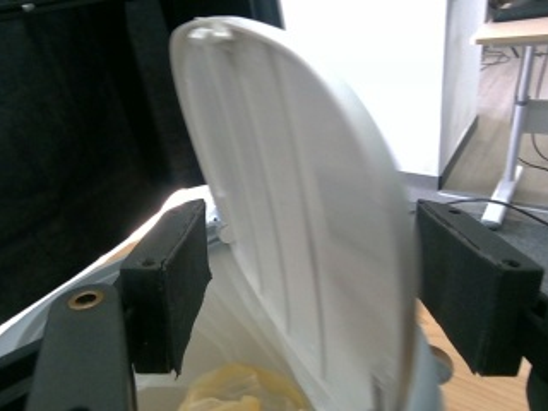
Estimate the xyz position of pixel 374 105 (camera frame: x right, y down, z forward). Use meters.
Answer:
(0.444, -0.444, 1.645)

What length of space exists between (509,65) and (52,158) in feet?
10.793

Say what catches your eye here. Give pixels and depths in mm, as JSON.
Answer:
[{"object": "white-lined bin", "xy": [235, 315], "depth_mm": 261}, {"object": "grey-legged desk", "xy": [528, 110], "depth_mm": 1469}]

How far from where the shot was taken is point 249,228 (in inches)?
7.89

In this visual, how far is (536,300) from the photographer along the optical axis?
2.67 inches

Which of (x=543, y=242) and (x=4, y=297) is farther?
(x=543, y=242)

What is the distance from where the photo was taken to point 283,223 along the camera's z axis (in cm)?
15.1

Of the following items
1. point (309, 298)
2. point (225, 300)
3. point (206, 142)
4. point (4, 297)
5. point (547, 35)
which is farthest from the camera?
point (4, 297)

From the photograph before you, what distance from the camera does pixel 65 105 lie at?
123.4cm

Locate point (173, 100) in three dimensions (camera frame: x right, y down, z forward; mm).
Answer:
(-424, -446, 1576)

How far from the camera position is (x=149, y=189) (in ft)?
5.194

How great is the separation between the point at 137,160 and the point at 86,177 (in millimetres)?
221

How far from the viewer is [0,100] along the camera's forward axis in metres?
1.087

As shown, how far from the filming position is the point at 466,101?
1841 millimetres

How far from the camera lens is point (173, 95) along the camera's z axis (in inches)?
61.84

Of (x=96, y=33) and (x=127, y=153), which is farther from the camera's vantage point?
(x=127, y=153)

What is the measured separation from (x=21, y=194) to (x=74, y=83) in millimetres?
402

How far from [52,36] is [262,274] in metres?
1.296
